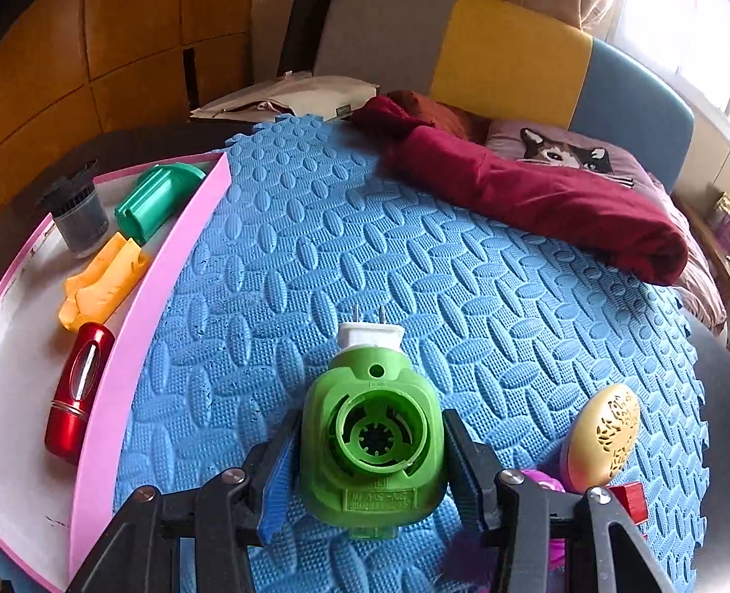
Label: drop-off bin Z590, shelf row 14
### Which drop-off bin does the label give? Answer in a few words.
Bin Z590

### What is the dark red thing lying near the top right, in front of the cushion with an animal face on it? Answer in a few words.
A rolled or folded blanket

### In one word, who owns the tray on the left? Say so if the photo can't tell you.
Unknown

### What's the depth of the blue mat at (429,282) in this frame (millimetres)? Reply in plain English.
Its depth is about 184 millimeters.

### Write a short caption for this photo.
Gripper around a green plug-in device

